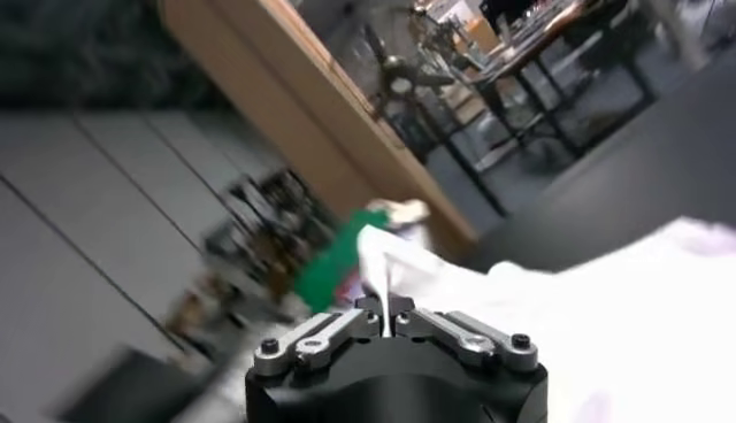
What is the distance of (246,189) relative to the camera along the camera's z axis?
293.3 cm

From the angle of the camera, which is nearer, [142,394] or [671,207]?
[671,207]

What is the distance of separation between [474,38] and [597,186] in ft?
13.191

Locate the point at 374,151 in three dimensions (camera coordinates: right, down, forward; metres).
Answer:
(0.016, -0.183, 1.123)

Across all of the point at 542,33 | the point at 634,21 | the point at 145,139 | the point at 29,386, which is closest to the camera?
the point at 542,33

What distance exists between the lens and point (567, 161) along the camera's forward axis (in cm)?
246.9

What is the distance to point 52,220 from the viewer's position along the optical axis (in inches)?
136.61

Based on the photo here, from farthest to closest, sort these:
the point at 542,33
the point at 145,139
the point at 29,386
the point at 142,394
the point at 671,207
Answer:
the point at 145,139
the point at 29,386
the point at 542,33
the point at 142,394
the point at 671,207

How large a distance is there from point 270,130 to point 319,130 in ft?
0.909

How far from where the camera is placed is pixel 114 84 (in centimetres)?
468.1

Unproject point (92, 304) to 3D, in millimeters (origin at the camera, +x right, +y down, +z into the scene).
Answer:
(-2457, 810, 3324)

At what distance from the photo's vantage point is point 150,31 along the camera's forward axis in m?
4.617

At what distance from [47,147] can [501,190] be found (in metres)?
4.474

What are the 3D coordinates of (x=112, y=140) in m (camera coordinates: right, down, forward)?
(-3.147, -0.881, 4.586)

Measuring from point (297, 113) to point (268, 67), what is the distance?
0.631 ft

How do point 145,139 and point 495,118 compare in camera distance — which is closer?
point 495,118

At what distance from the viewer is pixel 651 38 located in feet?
10.147

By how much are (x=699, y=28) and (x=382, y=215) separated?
99.58 inches

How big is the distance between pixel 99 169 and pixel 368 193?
405.4cm

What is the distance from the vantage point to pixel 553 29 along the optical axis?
1824 mm

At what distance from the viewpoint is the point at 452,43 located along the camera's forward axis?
3.883 meters

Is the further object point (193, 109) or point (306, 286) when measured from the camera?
point (193, 109)

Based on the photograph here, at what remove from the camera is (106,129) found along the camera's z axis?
4.628 meters
